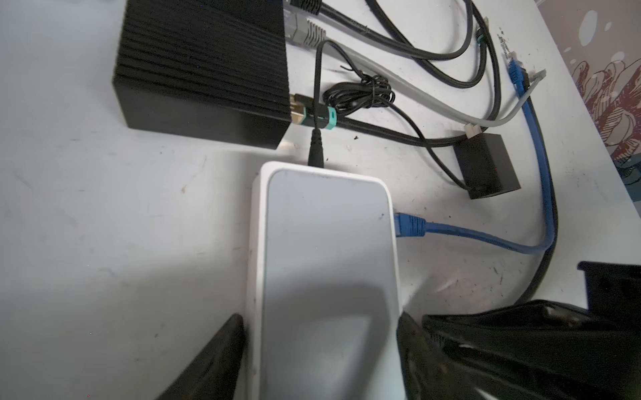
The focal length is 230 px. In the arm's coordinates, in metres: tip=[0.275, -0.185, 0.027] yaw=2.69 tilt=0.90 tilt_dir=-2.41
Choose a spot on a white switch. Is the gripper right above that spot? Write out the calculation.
White switch: at (326, 242)
Spot straight below the gripper: (317, 325)
Gap right in the picture: about 0.000 m
Gap up in the picture: about 0.030 m
Picture right, in the arm's axes = (cos(yaw), sin(yaw)) = (cos(2.69), sin(2.69)) = (-0.900, 0.436)
Picture up, in the arm's axes = (-sin(yaw), cos(yaw)) = (-0.436, -0.900)
Move = gap right * picture right + gap up * picture up = 0.000 * (-0.900, 0.436) + 0.030 * (-0.436, -0.900) = (-0.013, -0.027) m
New position = tip + move = (0.275, -0.185) + (-0.013, -0.027) = (0.262, -0.212) m
Distance to move = sqrt((-0.013)^2 + (-0.027)^2) = 0.030 m
Lined up (within 0.02 m)? 0.030 >= 0.02, so no
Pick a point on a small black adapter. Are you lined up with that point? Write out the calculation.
Small black adapter: at (487, 166)
Spot straight below the gripper: (317, 325)
Gap right in the picture: about 0.153 m
Gap up in the picture: about 0.099 m
Picture right, in the arm's axes = (cos(yaw), sin(yaw)) = (cos(2.69), sin(2.69)) = (-0.900, 0.436)
Picture up, in the arm's axes = (-sin(yaw), cos(yaw)) = (-0.436, -0.900)
Move = gap right * picture right + gap up * picture up = 0.153 * (-0.900, 0.436) + 0.099 * (-0.436, -0.900) = (-0.181, -0.022) m
New position = tip + move = (0.275, -0.185) + (-0.181, -0.022) = (0.094, -0.207) m
Distance to move = sqrt((-0.181)^2 + (-0.022)^2) = 0.182 m
Lined up (within 0.02 m)? 0.182 >= 0.02, so no
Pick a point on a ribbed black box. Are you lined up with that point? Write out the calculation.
Ribbed black box: at (204, 69)
Spot straight below the gripper: (317, 325)
Gap right in the picture: about -0.057 m
Gap up in the picture: about 0.092 m
Picture right, in the arm's axes = (cos(yaw), sin(yaw)) = (cos(2.69), sin(2.69)) = (-0.900, 0.436)
Picture up, in the arm's axes = (-sin(yaw), cos(yaw)) = (-0.436, -0.900)
Move = gap right * picture right + gap up * picture up = -0.057 * (-0.900, 0.436) + 0.092 * (-0.436, -0.900) = (0.011, -0.108) m
New position = tip + move = (0.275, -0.185) + (0.011, -0.108) = (0.286, -0.293) m
Distance to move = sqrt(0.011^2 + (-0.108)^2) = 0.109 m
Lined up (within 0.02 m)? 0.109 >= 0.02, so no
